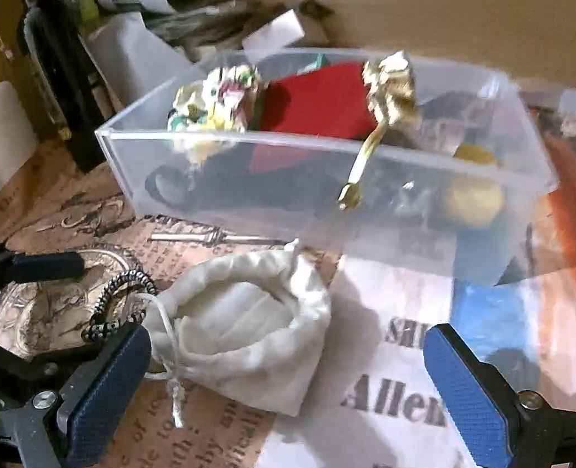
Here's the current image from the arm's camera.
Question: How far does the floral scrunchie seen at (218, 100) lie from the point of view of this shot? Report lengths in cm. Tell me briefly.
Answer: About 18.5 cm.

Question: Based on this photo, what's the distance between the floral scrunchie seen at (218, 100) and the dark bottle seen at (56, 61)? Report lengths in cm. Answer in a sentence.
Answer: I'd say 24.0 cm.

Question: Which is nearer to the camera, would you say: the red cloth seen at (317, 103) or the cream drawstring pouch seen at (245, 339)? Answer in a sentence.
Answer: That's the cream drawstring pouch.

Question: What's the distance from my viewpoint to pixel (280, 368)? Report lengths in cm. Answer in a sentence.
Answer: That's 12.5 cm.

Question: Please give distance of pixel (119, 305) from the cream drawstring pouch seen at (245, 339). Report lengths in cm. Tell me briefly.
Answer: ~9.6 cm

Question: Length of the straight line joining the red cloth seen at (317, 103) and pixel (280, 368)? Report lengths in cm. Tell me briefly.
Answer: Looks like 13.3 cm.

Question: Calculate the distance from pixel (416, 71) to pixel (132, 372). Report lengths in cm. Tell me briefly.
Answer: 27.4 cm or so.

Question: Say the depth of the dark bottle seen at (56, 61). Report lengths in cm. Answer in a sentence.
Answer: It's 26.5 cm away.

